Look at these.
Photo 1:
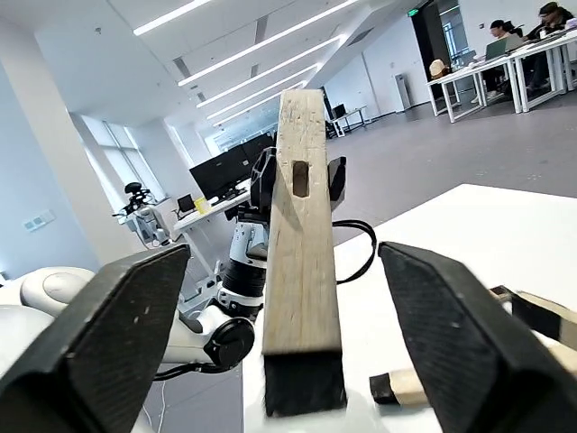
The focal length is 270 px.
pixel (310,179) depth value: 12 centimeters
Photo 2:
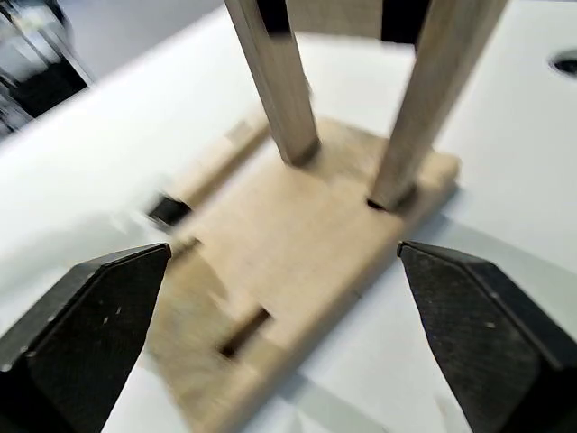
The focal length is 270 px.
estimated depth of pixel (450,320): 7 centimeters
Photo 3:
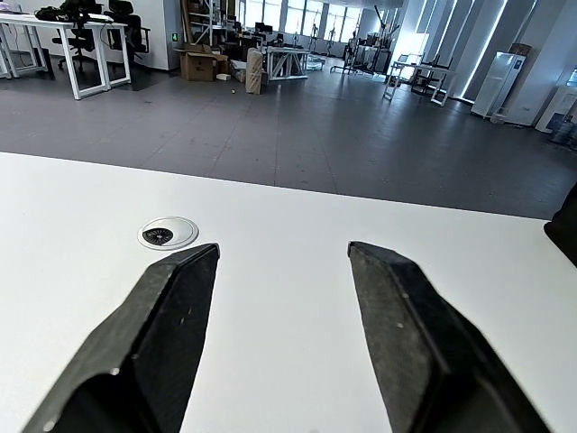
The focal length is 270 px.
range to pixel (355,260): 10 centimeters
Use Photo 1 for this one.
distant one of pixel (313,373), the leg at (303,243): the leg at (303,243)
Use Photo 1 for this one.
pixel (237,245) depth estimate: 36 centimeters
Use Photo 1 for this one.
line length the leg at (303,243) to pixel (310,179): 3 centimeters
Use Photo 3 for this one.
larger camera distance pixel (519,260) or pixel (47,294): pixel (519,260)
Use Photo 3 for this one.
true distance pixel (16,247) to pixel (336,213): 34 centimeters
